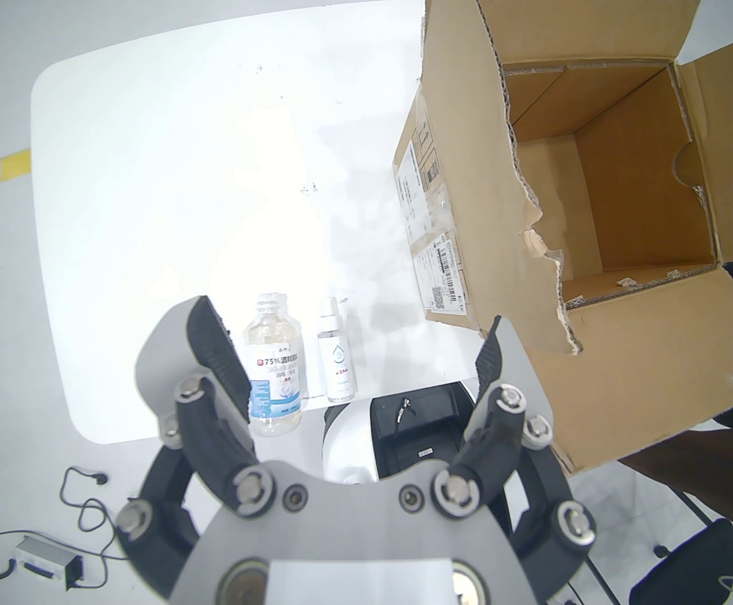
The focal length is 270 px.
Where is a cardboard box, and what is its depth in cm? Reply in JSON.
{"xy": [571, 167], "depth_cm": 40.4}
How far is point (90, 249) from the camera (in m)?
0.374
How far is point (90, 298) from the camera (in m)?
0.376
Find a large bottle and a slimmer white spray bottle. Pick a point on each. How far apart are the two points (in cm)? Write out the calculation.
Large bottle: pixel (271, 337), depth ≈ 34.2 cm
Slimmer white spray bottle: pixel (337, 364), depth ≈ 36.0 cm
Gap across the image ≈ 9.0 cm
Depth gap = 36.0 - 34.2 = 1.8 cm
Distance = √(gap across the image² + depth gap²) = √(9.0² + 1.8²) = 9.2 cm
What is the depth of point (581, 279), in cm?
38.5
